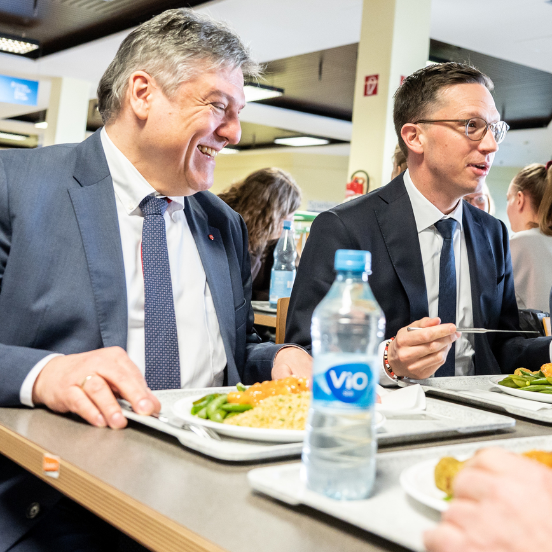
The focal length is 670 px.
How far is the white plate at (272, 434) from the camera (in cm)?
87.5
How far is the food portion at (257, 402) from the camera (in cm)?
95.8
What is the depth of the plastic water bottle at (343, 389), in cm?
68.8
